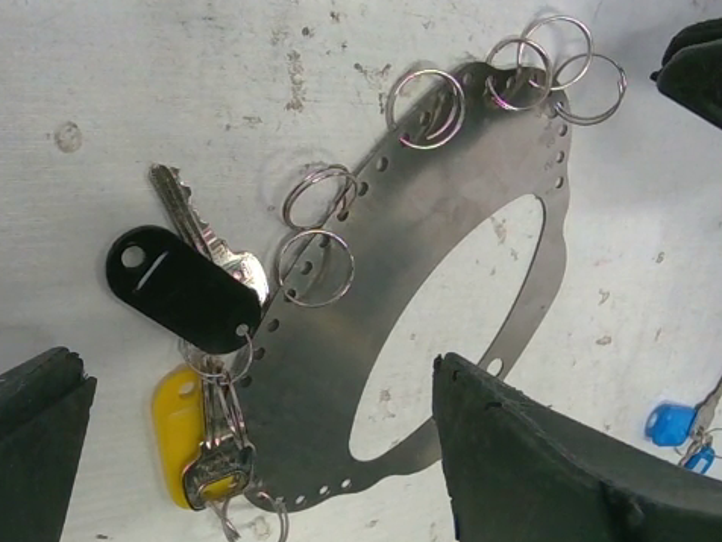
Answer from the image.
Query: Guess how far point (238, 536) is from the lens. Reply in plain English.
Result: It's 21.5 centimetres away.
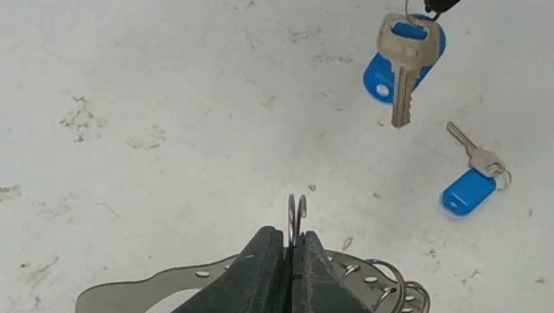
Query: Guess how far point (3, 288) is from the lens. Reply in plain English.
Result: It's 31.5 centimetres away.
